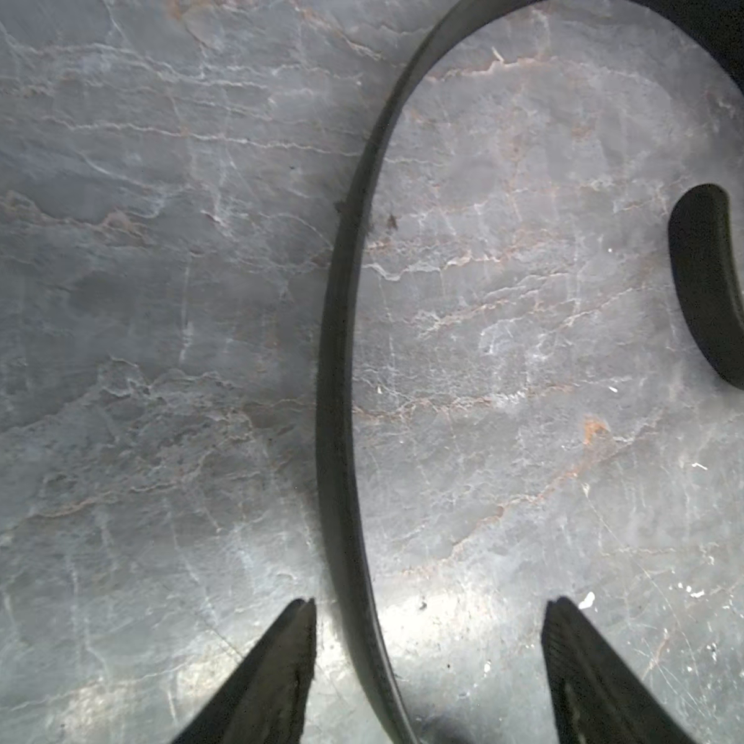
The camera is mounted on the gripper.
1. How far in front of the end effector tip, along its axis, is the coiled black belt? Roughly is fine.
approximately 0.27 metres
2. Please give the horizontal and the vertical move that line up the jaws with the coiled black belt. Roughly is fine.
right by 0.20 metres; up by 0.16 metres
